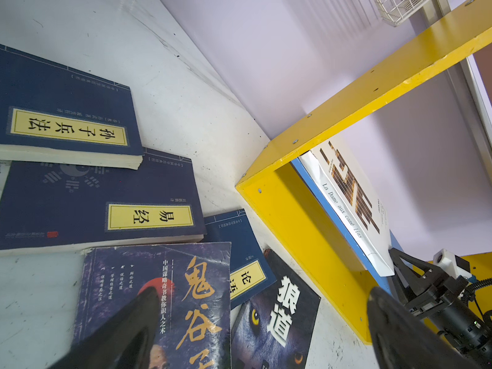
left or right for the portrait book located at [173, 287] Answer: Left
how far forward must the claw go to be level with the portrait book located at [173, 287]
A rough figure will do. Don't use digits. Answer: One hundred one millimetres
